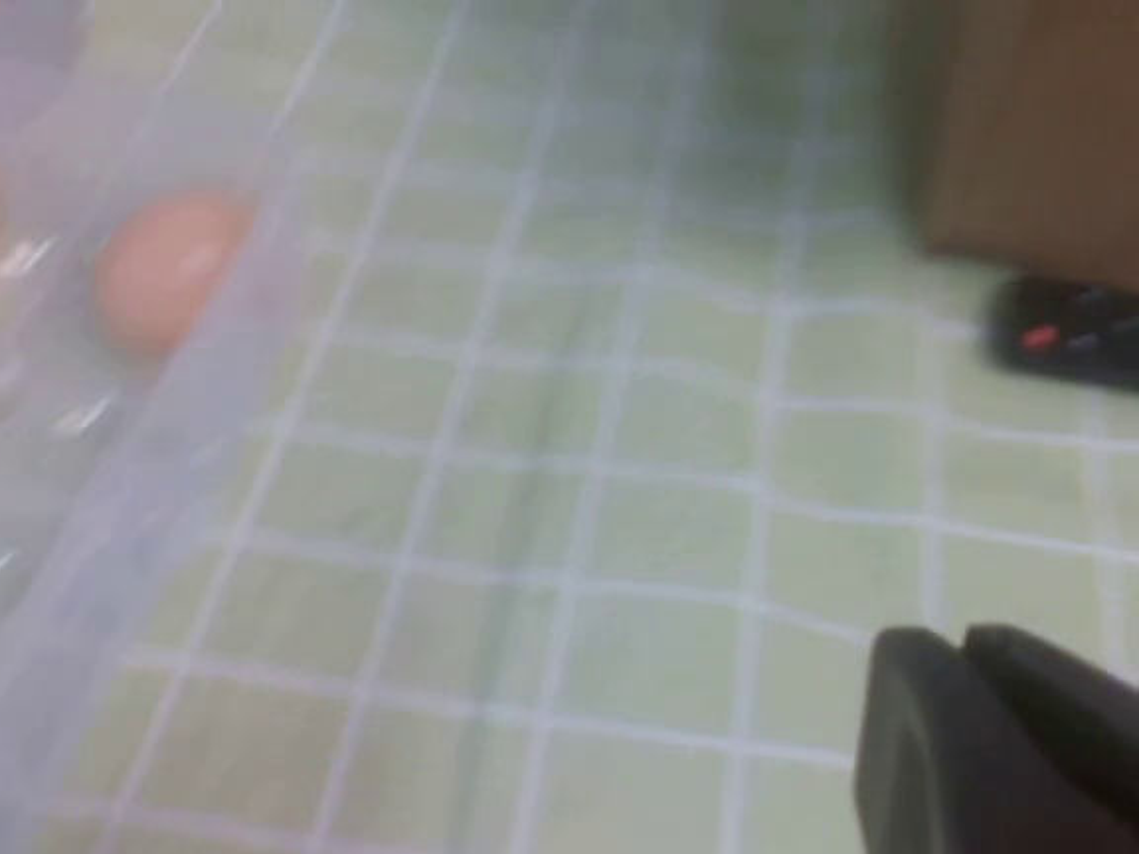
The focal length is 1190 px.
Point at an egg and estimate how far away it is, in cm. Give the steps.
Location: (165, 261)
Endpoints: (116, 341), (208, 191)
Apparent size = √((208 - 116)² + (341 - 191)²) = 176 px
Real size ≈ 5.4 cm
Distance from the camera = focal length · real size / apparent size = 1190 · 5.4 / 176 = 36.5 cm
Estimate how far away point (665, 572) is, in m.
0.33
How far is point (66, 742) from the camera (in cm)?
30.0
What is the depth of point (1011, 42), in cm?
33.7
